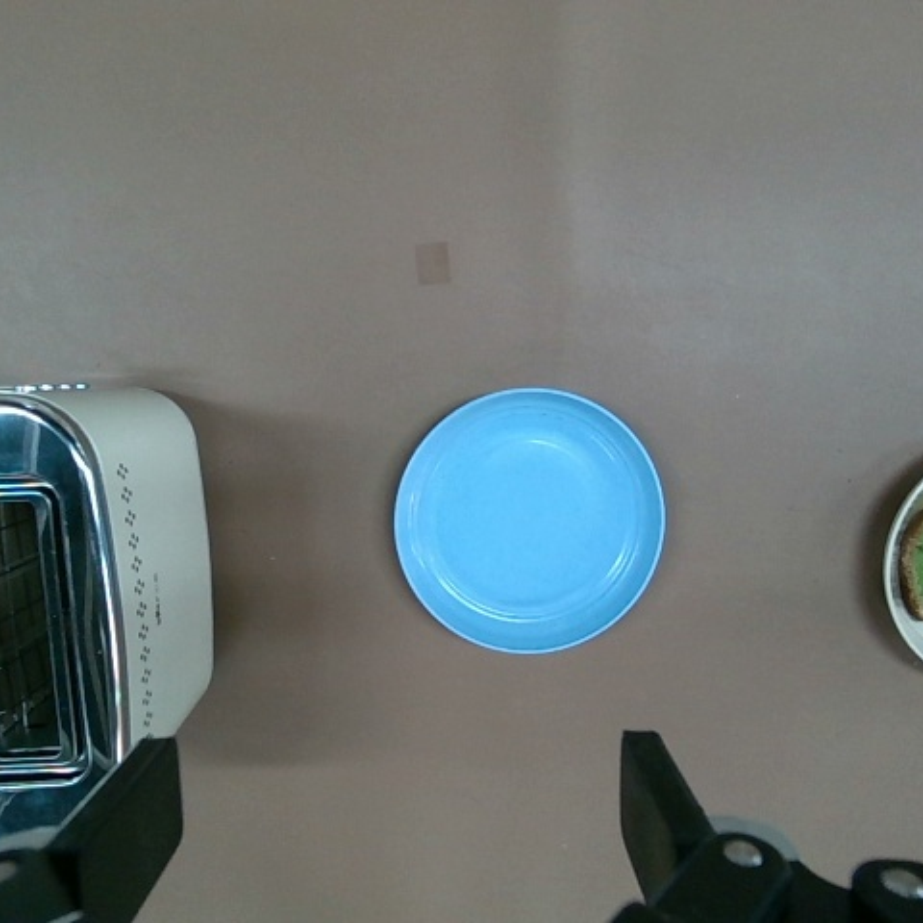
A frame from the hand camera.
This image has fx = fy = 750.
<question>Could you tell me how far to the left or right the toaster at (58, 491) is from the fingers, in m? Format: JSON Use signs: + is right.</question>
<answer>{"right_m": -0.188}</answer>
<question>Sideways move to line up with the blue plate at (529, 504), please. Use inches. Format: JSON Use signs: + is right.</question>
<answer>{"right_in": 2.7}</answer>
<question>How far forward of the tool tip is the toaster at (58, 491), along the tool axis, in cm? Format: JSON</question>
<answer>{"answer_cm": 21.2}</answer>
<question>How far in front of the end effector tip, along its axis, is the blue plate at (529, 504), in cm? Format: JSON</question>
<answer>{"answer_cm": 39.4}</answer>
